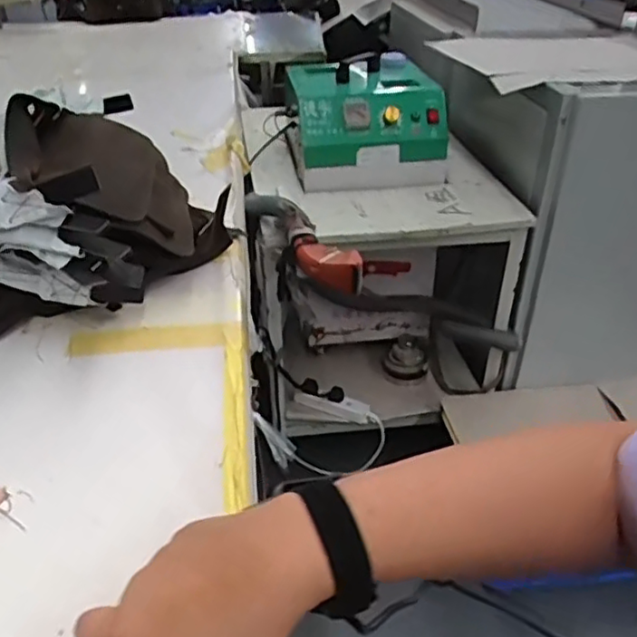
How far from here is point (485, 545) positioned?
1.115 ft

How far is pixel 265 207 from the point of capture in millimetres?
1138

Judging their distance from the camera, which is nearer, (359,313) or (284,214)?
(284,214)

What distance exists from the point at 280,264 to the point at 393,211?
28.3 cm

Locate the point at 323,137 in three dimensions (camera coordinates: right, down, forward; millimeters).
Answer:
(9, -354, 1252)

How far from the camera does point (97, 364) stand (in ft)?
2.033

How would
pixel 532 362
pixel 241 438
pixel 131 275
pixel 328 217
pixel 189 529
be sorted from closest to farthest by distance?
pixel 189 529 → pixel 241 438 → pixel 131 275 → pixel 328 217 → pixel 532 362

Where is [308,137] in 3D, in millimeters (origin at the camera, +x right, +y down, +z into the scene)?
(-20, -353, 1248)

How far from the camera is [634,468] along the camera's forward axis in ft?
1.134

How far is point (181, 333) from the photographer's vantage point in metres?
0.662

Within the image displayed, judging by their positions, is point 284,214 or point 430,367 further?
point 430,367

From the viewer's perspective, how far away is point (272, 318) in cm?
119.9

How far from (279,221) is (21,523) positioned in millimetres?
726

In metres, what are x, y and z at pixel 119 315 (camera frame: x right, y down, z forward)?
(-0.214, -0.003, 0.684)

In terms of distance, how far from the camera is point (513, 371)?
4.739 ft

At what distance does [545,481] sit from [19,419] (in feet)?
1.428

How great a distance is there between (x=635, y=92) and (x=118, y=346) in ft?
3.616

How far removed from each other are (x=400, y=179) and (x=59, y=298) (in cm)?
83.5

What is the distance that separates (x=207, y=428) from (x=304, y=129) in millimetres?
848

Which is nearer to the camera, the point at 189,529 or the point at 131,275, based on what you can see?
the point at 189,529

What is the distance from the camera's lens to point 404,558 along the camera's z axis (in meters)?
0.332

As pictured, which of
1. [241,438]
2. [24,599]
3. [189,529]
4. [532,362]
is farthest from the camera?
[532,362]

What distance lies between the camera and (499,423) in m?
1.403
